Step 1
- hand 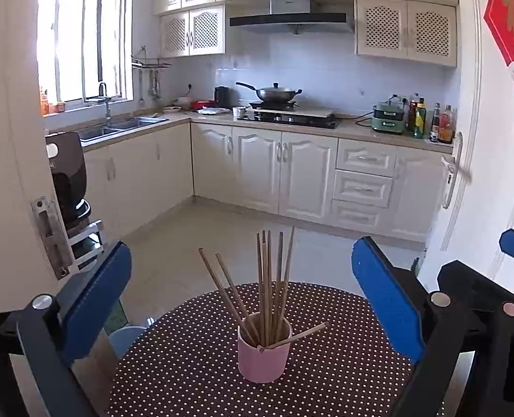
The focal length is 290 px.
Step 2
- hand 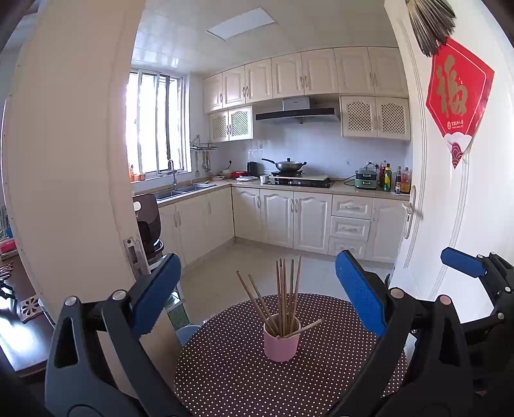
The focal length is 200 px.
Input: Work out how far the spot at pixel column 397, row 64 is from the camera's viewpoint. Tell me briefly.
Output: Estimated at 124 centimeters.
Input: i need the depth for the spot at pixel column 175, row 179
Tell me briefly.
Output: Around 213 centimeters.
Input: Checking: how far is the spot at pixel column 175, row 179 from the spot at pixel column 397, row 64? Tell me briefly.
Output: About 271 centimeters, straight-line.
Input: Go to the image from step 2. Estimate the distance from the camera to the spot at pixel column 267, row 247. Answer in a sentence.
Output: The spot at pixel column 267, row 247 sits about 229 centimeters away.
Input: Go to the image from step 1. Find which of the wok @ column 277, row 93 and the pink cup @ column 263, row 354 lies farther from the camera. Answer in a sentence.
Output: That's the wok.
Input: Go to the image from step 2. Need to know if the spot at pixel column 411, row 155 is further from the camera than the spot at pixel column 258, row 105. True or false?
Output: false
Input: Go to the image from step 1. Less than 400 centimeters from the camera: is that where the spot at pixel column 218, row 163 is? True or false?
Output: true
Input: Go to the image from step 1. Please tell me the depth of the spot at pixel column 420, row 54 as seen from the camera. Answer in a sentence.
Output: The camera is 150 centimeters from the spot at pixel column 420, row 54.
